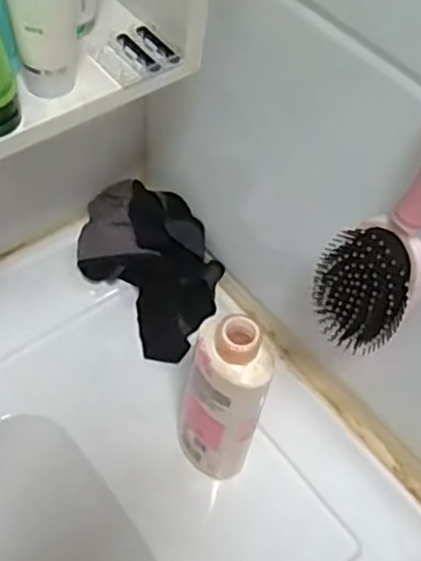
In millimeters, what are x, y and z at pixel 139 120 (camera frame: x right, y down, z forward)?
(-70, -156, 656)

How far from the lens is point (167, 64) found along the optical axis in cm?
44.6

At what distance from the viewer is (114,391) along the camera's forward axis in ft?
2.178

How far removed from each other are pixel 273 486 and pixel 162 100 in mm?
380

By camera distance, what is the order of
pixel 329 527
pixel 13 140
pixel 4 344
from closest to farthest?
pixel 13 140 → pixel 329 527 → pixel 4 344

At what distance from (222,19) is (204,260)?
0.738 feet

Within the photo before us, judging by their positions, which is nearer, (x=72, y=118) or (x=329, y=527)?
(x=72, y=118)

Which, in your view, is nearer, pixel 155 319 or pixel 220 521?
pixel 220 521

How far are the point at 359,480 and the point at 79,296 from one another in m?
0.321

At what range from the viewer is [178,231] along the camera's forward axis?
2.160ft

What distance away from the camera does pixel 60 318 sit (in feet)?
2.208

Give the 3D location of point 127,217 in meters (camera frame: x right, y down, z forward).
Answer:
(-0.083, -0.062, 0.657)

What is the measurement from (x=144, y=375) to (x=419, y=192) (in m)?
0.353

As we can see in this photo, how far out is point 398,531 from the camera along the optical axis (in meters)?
0.575

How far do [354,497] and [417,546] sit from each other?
0.063 m

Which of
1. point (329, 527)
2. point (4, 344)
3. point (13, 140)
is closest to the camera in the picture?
point (13, 140)

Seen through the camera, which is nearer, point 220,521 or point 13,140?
point 13,140

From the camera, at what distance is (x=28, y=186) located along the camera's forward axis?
0.636m

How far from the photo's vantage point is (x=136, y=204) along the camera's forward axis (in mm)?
662

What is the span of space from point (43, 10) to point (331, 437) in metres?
0.441

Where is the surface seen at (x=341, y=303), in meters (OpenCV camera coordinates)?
(0.088, 0.016, 0.462)

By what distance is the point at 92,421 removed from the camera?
0.656 m

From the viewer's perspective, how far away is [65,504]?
61.2cm
